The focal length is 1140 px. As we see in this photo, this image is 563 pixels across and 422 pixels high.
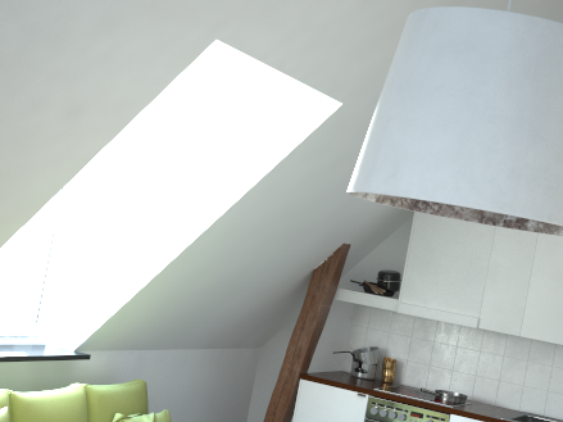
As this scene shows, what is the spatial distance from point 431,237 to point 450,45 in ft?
16.9

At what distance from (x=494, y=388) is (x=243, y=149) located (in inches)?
116

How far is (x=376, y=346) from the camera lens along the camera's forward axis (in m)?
8.43

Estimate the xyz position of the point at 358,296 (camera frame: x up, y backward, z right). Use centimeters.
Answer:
(-62, -815, 55)

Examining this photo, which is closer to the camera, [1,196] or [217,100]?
[1,196]

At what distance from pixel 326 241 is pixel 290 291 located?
613 millimetres

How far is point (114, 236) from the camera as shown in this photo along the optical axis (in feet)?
21.8

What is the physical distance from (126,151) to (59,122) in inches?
79.9

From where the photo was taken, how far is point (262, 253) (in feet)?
23.8

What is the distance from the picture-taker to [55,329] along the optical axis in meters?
6.77

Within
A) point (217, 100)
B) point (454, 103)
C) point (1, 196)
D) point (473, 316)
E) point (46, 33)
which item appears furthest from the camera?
point (473, 316)

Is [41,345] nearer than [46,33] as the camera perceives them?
No

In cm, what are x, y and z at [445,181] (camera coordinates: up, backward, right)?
(7, -277, 40)

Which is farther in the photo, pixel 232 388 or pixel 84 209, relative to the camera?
pixel 232 388

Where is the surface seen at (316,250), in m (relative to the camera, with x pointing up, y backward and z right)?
(-0.27, -7.83, 0.24)

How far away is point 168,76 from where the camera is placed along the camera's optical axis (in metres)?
4.86

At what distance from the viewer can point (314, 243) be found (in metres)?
7.68

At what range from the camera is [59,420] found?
5.98 metres

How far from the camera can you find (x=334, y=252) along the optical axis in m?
8.08

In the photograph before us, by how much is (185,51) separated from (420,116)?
6.92ft

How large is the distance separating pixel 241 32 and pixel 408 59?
6.76ft

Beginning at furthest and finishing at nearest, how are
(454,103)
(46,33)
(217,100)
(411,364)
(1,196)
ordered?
(411,364) > (217,100) > (1,196) > (46,33) > (454,103)

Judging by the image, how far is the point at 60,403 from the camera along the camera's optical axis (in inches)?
238
